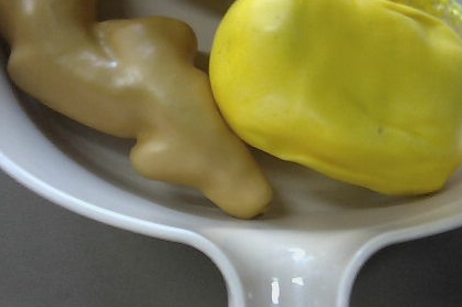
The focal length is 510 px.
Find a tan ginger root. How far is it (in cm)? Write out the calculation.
Pixel: (125, 77)
Endpoints: (77, 120), (170, 18)
Apparent span = √((170 − 77)² + (120 − 18)²) = 138 px
True span ≈ 4.6 cm
Depth = focal length × true span / apparent span = 510 × 4.6 / 138 = 17.0 cm
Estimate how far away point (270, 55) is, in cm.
14.5
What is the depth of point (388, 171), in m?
0.15
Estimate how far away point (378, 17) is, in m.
0.15
